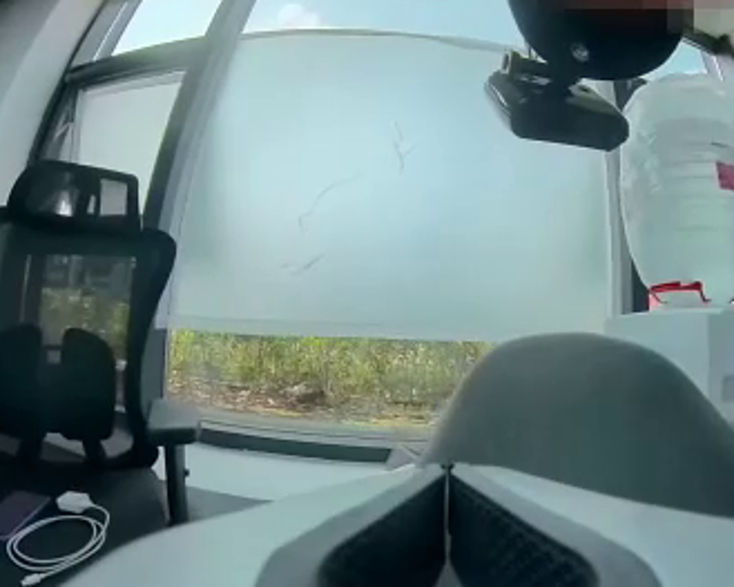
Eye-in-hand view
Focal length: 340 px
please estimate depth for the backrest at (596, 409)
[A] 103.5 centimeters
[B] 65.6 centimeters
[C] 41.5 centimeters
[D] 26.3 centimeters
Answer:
[D]
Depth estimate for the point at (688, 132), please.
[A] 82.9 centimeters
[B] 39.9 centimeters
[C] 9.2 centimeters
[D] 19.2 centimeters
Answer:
[B]
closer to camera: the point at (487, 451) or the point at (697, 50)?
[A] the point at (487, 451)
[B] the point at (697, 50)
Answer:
[A]
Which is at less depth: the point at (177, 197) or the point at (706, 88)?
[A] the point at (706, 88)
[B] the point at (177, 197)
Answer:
[A]
